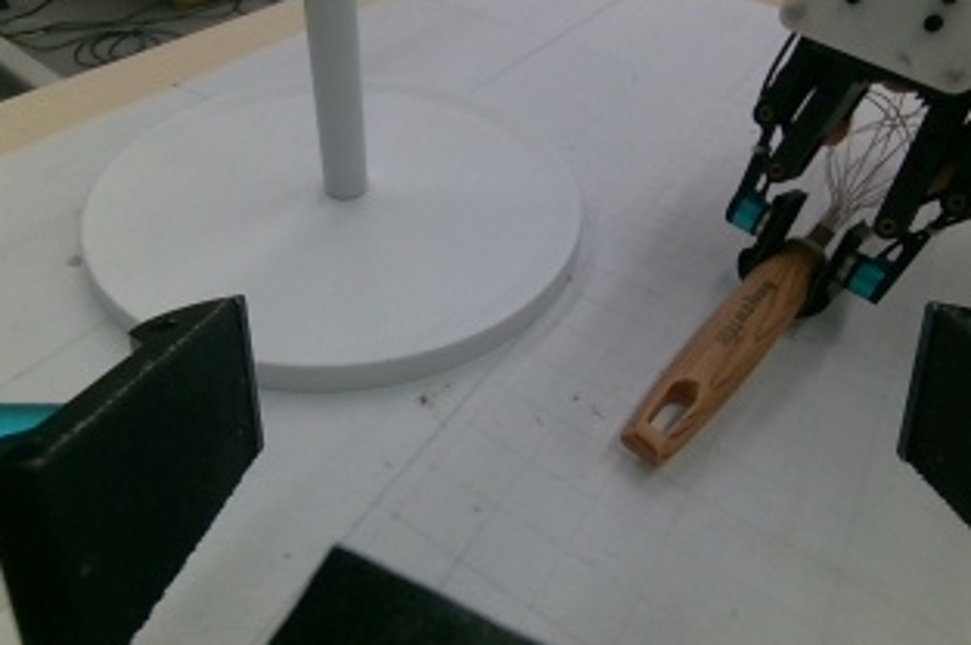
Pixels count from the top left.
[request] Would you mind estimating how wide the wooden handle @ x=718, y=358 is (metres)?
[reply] Approx. 0.022 m
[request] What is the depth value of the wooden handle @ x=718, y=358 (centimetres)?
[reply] Approx. 23.1 cm
